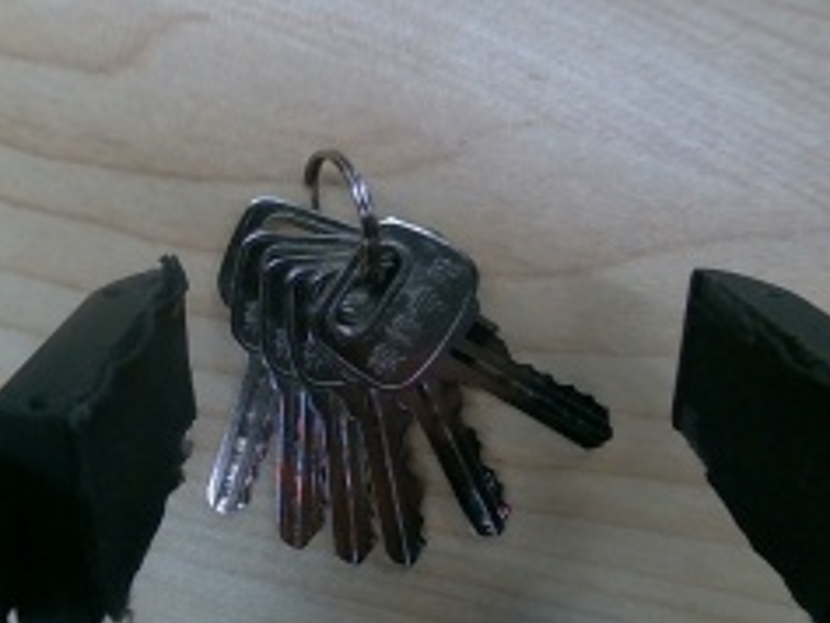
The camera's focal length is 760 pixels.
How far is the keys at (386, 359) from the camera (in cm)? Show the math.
Actual span: about 5.7 cm
Opposite edges: (220, 510), (477, 277)
Apparent span = sqrt((477 - 220)^2 + (510 - 277)^2) = 347 px
Depth = focal length * actual span / apparent span = 760 * 5.7 / 347 = 12.5 cm
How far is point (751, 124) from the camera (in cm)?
11.7
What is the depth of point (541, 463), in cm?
12.3
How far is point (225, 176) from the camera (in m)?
0.120
